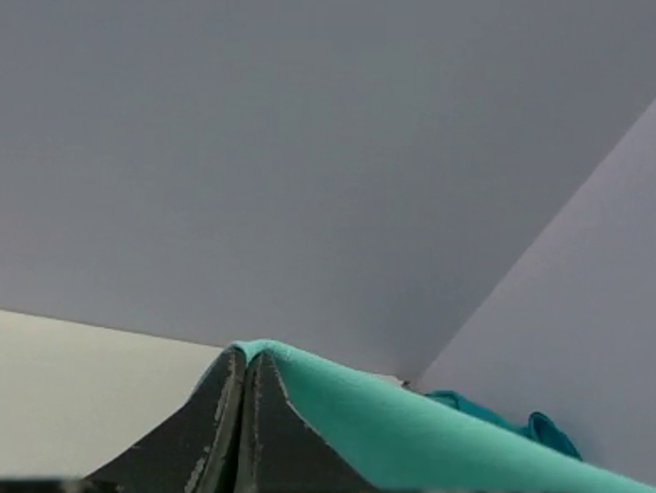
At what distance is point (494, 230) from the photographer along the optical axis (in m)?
1.048

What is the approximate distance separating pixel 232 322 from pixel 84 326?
22.1cm

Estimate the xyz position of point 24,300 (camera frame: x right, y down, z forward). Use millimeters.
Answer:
(-398, 71, 833)

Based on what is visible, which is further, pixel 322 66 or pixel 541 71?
pixel 541 71

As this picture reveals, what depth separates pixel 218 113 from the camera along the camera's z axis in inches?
29.55

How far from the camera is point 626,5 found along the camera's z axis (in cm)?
84.6

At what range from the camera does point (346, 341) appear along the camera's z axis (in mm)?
1119

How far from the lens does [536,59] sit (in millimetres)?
854

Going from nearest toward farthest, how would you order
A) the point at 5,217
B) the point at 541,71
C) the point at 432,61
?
1. the point at 5,217
2. the point at 432,61
3. the point at 541,71

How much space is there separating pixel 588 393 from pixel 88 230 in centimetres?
74.6

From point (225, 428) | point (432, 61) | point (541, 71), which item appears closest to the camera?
point (225, 428)

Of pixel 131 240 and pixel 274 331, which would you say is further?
pixel 274 331

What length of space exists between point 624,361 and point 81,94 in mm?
801

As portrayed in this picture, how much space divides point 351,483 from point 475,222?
3.190 ft

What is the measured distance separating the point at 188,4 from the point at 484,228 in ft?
1.887

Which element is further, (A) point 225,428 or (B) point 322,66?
(B) point 322,66

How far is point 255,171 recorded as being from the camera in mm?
822

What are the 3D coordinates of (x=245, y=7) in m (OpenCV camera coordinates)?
(-0.084, -0.242, 0.680)

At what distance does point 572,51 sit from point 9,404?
803 mm

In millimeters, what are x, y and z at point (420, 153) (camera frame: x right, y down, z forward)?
(120, -122, 893)

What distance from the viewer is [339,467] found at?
0.270ft

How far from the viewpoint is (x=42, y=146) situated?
70.3 centimetres

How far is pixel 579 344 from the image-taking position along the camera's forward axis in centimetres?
102.0
